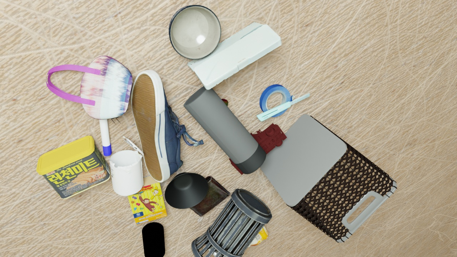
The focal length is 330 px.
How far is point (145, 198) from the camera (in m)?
0.895
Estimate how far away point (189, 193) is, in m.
0.905
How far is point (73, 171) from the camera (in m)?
0.747
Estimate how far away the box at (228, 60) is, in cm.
74.2
